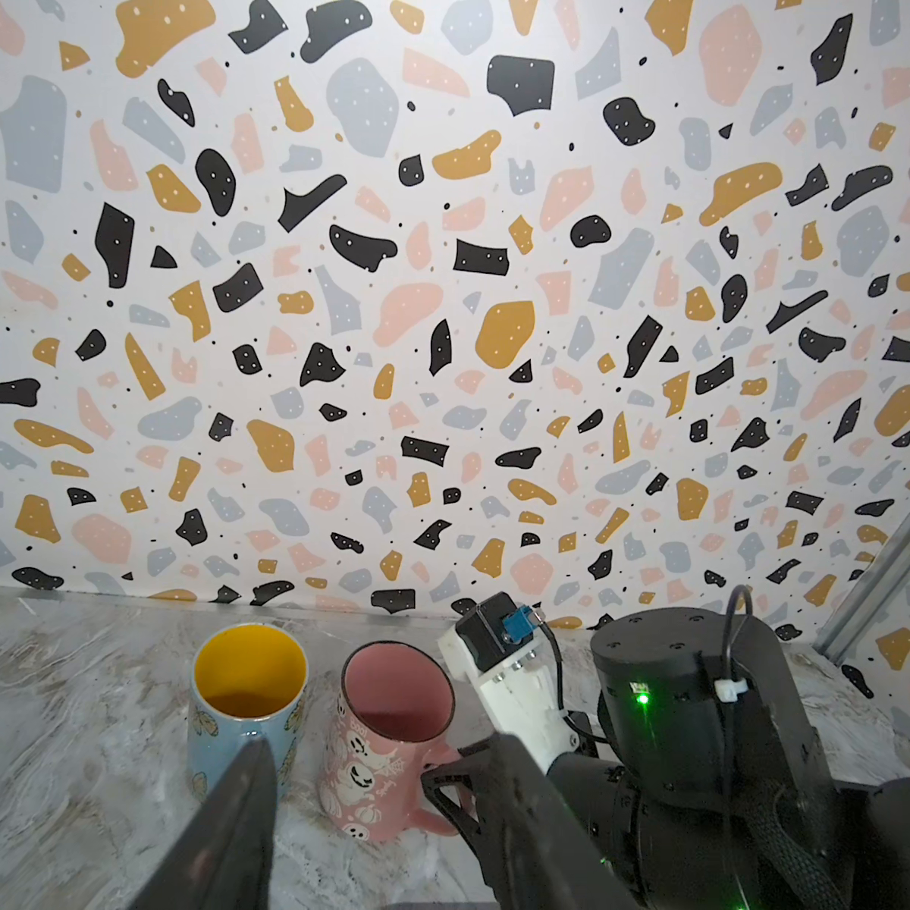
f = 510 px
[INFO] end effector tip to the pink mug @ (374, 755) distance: 11.4 in
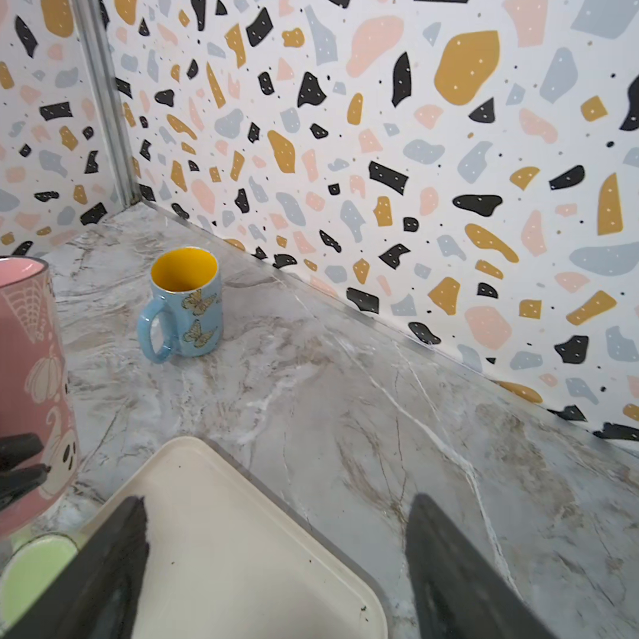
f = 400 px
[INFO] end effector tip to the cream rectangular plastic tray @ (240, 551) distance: 13.3 in
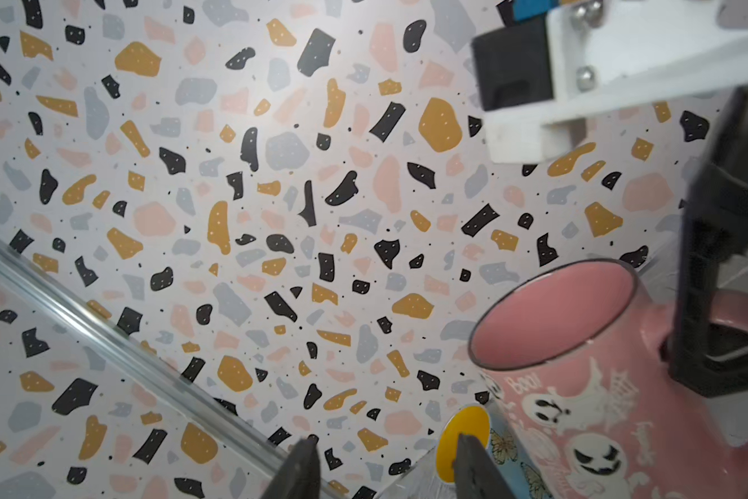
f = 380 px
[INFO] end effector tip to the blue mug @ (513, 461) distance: 13.7 in
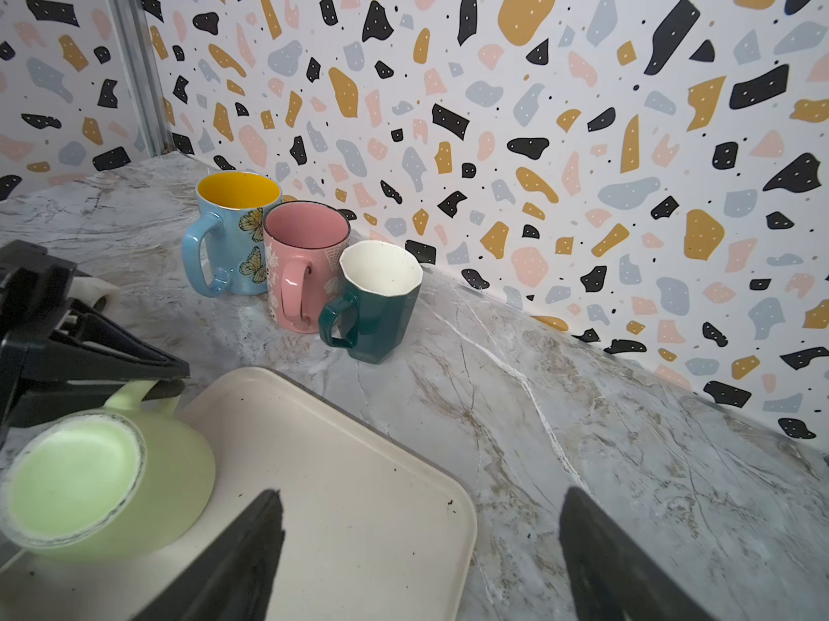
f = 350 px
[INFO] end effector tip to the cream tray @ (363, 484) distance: 9.4 in
